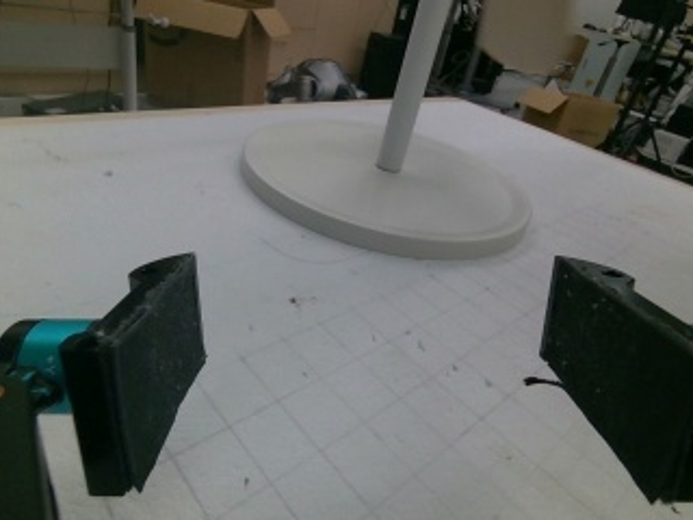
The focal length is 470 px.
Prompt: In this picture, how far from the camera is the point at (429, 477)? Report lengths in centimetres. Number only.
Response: 15.2

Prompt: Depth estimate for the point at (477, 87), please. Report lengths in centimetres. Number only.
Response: 360.8

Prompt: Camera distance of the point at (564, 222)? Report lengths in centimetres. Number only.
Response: 35.9

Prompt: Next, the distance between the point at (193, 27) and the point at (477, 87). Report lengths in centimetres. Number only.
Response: 237.6

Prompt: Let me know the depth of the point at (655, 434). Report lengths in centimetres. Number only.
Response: 7.2

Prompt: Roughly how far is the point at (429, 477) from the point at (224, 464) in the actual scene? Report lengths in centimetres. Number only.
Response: 6.5

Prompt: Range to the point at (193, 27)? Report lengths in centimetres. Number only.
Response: 190.7

